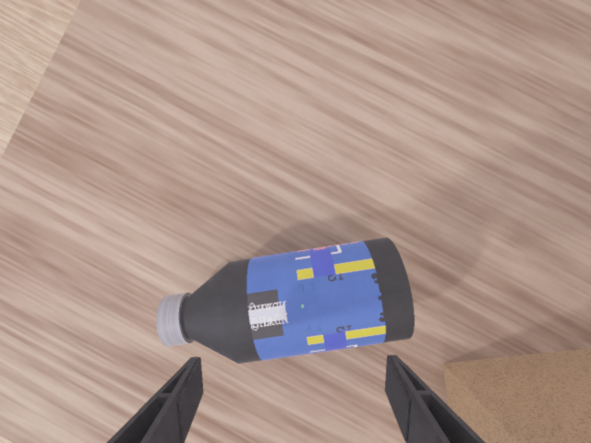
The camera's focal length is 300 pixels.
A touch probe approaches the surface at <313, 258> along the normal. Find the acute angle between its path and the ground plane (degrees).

approximately 29 deg

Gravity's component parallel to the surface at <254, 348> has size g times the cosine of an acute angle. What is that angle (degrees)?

approximately 61 deg

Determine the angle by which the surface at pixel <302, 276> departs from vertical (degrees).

approximately 51 deg

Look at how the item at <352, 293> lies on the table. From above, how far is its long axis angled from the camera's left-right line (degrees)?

approximately 9 deg

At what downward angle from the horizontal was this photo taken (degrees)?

approximately 88 deg

